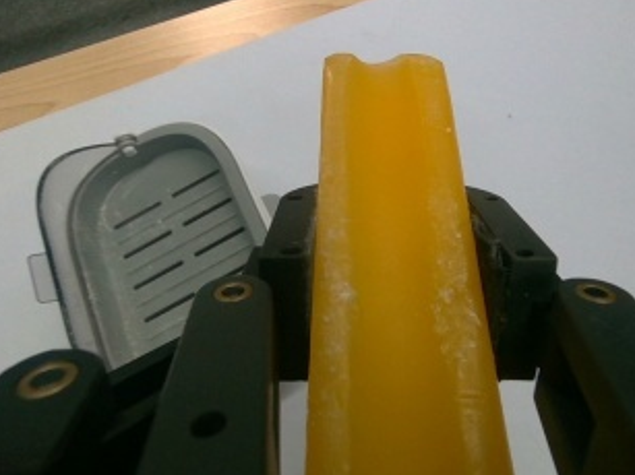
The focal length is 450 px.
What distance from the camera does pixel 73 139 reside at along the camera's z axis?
0.268 metres

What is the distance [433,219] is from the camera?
0.088 m

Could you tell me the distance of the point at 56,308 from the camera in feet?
0.762

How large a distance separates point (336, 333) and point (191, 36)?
12.06 inches

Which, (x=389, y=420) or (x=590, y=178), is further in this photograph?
(x=590, y=178)

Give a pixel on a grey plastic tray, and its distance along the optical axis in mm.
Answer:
(149, 242), 216 mm

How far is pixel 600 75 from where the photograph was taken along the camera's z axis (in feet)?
0.952

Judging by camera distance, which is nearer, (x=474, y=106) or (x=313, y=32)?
(x=474, y=106)

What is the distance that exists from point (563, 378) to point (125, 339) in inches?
7.14

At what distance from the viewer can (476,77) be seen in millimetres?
291

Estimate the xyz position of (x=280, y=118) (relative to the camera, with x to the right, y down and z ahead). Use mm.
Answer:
(-22, -73, 278)

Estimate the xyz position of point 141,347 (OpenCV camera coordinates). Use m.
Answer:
(-0.076, 0.048, 0.202)

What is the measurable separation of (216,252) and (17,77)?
8.31 inches

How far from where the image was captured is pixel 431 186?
92mm

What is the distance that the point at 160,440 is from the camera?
5.2 centimetres

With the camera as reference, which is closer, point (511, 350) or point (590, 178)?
point (511, 350)

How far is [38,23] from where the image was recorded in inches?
45.47

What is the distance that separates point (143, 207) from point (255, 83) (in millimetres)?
115

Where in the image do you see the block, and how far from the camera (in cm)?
(391, 141), 10.0 cm
